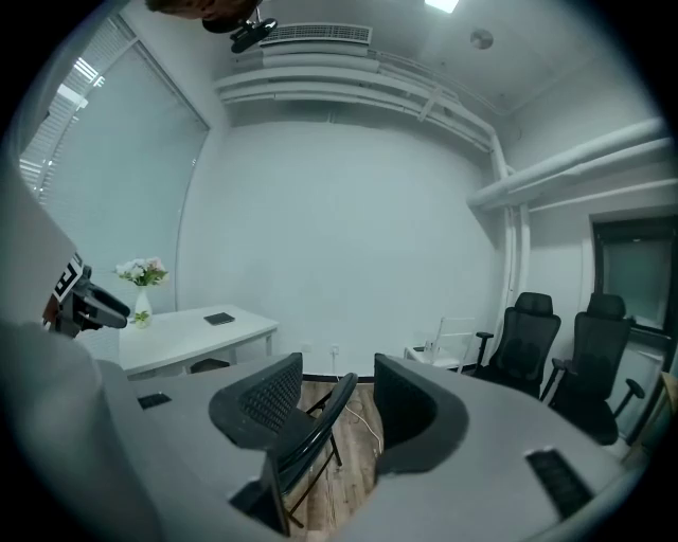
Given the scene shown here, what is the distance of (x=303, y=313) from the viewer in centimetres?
135.8

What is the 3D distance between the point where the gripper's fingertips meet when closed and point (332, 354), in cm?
145.3

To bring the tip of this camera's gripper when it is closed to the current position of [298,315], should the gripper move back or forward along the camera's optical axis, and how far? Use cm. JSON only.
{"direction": "forward", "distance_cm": 124.9}

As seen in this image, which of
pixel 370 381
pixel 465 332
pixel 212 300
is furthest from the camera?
pixel 370 381

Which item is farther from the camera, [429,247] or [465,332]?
[429,247]

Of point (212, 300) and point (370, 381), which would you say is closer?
point (212, 300)

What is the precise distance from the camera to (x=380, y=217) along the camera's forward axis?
136.6cm

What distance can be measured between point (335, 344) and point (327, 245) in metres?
0.893

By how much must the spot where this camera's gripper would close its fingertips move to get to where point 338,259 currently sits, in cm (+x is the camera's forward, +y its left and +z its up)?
(125.0, 0.7, 19.5)

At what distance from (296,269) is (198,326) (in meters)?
0.833

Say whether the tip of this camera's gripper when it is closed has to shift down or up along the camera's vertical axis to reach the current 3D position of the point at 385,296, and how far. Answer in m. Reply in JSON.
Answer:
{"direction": "down", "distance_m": 0.131}

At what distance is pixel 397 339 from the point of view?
143.7cm

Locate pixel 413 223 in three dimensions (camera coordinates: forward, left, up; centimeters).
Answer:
(139.4, -69.5, 49.9)

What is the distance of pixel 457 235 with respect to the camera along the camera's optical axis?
1.439m

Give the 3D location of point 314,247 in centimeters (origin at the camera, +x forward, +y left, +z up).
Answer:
(133.5, 22.1, 25.0)

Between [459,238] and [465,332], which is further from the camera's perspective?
[459,238]

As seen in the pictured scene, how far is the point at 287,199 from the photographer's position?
1295mm

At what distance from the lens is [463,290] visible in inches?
58.00

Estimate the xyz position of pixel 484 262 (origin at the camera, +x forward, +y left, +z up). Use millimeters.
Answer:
(1486, -1681, 171)

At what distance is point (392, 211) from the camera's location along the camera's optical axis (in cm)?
137.2

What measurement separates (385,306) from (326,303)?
1.725 feet

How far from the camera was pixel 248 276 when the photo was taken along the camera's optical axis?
1302 millimetres

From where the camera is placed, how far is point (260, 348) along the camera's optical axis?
134.3 centimetres

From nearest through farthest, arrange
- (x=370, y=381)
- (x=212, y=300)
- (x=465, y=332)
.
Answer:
(x=465, y=332) < (x=212, y=300) < (x=370, y=381)

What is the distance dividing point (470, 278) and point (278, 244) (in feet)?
6.571

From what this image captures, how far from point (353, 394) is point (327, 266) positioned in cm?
119.2

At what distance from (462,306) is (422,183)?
1367mm
